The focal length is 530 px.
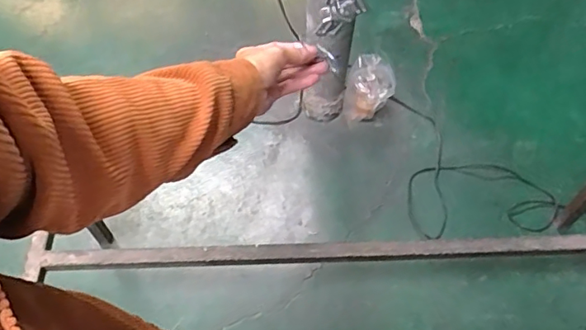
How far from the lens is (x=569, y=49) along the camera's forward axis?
174.0 cm

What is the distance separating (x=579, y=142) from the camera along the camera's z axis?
154.3cm

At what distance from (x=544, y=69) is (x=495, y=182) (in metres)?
0.487

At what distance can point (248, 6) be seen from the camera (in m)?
2.068

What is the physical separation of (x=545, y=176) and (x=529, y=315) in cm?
41.0

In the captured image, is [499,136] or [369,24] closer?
[499,136]

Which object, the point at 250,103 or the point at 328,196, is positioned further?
the point at 328,196

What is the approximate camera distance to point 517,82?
1675 millimetres

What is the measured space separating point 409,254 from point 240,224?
1.793 feet

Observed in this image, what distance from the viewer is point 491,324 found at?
1250 mm

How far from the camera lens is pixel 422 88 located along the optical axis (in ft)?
5.419

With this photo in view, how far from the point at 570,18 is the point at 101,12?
5.651 ft

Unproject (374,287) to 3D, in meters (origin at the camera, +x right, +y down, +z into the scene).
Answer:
(0.197, 0.297, 1.282)

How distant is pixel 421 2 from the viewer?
1866 mm

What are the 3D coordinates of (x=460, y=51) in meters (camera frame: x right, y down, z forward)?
(0.561, -0.379, 1.767)

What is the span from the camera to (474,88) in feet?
5.456

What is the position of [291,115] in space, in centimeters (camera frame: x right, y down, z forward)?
(-0.4, -14.9, 158.2)

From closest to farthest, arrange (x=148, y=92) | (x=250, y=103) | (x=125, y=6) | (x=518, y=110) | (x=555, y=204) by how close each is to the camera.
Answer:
1. (x=148, y=92)
2. (x=250, y=103)
3. (x=555, y=204)
4. (x=518, y=110)
5. (x=125, y=6)

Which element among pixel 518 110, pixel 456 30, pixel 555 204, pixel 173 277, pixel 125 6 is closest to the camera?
pixel 173 277

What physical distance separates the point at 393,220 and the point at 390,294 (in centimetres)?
21.1

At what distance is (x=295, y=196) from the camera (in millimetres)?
1442

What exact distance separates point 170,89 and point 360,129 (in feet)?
3.788

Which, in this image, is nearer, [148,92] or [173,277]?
[148,92]
